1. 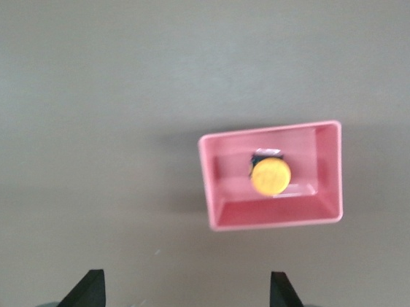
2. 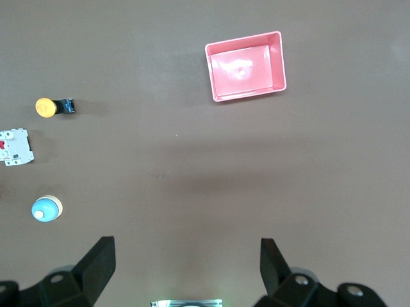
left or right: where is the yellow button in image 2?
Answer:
left
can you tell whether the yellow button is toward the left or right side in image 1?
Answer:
right
